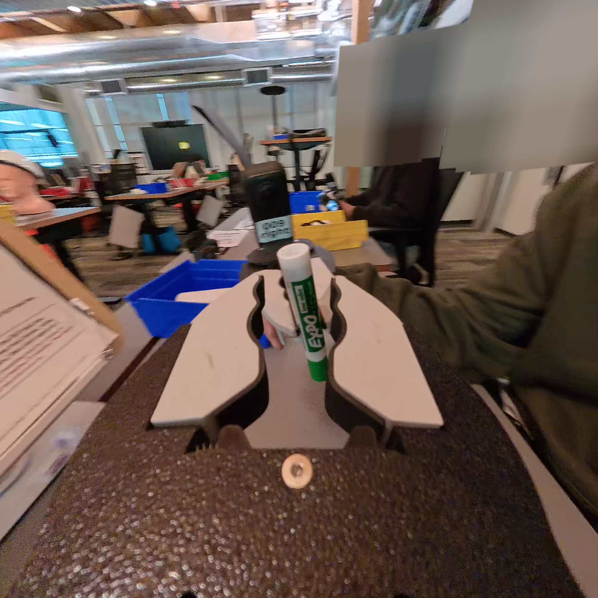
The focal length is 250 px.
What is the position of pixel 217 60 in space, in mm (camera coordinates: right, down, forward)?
(-1587, -4634, 4871)

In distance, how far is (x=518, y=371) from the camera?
13.63 inches

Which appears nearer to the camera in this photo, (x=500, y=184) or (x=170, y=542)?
(x=170, y=542)

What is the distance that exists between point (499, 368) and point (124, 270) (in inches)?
134.67

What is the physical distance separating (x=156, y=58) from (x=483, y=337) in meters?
6.845

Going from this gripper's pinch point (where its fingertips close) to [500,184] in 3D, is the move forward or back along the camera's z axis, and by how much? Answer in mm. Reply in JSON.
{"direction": "forward", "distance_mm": 3120}

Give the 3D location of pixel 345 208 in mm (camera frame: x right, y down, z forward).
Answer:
(218, -427, 1181)

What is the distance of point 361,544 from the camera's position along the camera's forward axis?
0.040m

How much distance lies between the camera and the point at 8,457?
219 millimetres

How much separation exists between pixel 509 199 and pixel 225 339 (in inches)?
173.23

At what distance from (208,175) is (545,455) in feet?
18.665

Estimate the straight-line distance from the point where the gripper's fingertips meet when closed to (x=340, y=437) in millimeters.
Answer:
270

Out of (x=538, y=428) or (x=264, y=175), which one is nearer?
(x=264, y=175)

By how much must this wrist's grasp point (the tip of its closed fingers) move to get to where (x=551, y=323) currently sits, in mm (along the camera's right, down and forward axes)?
(301, 40, 156)

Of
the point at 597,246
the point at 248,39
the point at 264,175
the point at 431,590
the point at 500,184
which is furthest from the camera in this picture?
the point at 248,39

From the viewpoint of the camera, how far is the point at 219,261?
2.099 feet

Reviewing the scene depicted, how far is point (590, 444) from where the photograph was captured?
26.5cm

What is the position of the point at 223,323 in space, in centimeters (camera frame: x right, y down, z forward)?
(-2.8, 0.9, 9.2)

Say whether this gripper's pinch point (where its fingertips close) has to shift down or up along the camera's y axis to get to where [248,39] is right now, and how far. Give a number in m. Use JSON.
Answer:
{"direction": "up", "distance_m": 4.467}

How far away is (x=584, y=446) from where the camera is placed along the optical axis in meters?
0.268

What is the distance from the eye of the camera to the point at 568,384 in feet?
0.971

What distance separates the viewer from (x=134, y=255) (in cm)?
330.0

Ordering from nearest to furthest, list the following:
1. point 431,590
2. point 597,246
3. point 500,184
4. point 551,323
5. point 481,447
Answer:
1. point 431,590
2. point 481,447
3. point 597,246
4. point 551,323
5. point 500,184

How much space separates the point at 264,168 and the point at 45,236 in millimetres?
2081

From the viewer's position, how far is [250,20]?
4386 millimetres

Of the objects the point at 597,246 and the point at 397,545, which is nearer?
the point at 397,545

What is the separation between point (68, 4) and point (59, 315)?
4.479 m
